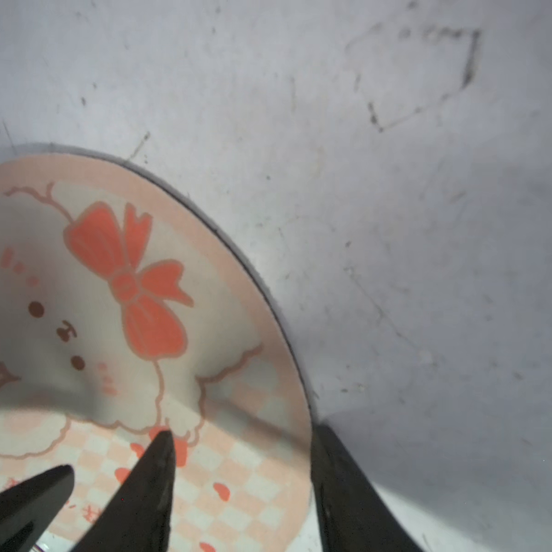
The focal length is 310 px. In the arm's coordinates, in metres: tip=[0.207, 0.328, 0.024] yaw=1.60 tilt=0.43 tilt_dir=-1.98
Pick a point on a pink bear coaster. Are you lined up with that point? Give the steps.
Pink bear coaster: pixel (104, 334)
Spot straight below the gripper: (248, 437)
Error right in the image ≈ -0.052 m
Error up in the image ≈ 0.026 m
Image right, in the arm's axes = (cos(yaw), sin(yaw)) = (cos(1.60), sin(1.60)) = (-0.029, 1.000)
Image up, in the arm's axes = (-sin(yaw), cos(yaw)) = (-1.000, -0.029)
Move = error right × image right + error up × image up = -0.052 × (-0.029, 1.000) + 0.026 × (-1.000, -0.029) = (-0.024, -0.053) m
Goal = tip + move = (0.207, 0.328) + (-0.024, -0.053) = (0.183, 0.275) m
Distance to move = √((-0.024)² + (-0.053)²) = 0.058 m
Lined up (within 0.02 m)? 0.058 ≥ 0.02, so no
